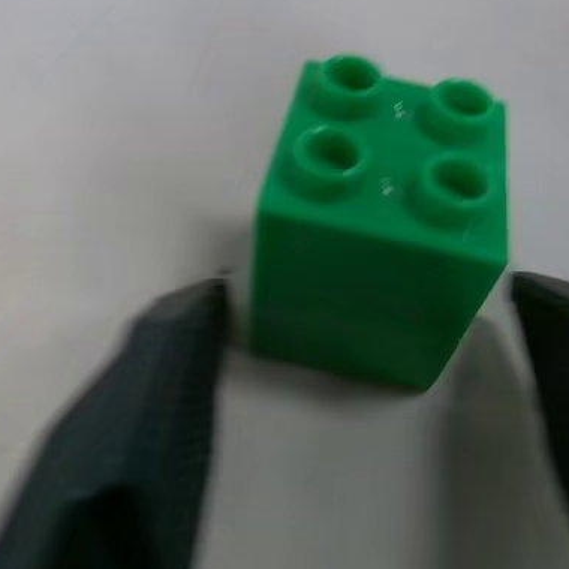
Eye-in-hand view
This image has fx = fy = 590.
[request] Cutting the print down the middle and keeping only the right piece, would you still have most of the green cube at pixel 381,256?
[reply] Yes
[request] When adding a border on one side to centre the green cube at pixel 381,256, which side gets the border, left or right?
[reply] Right
